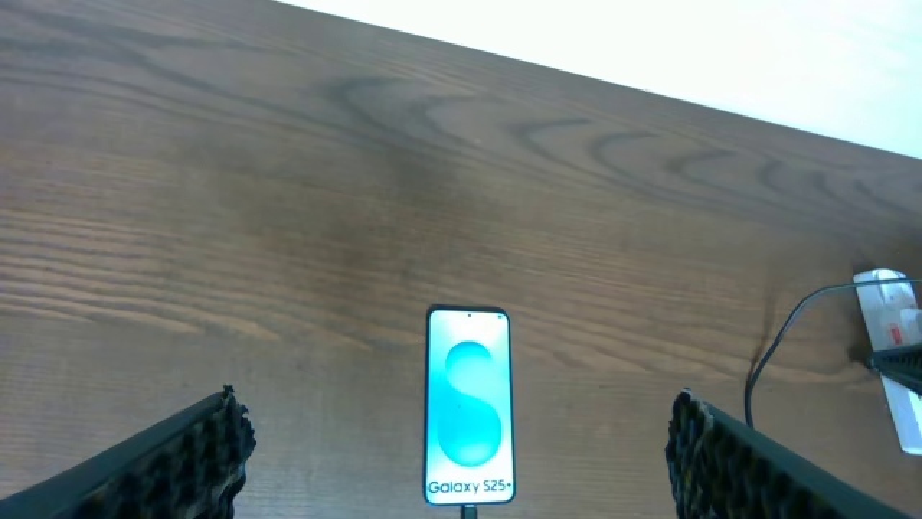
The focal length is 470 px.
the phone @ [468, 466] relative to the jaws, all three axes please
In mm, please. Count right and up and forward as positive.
[4, -247, 198]

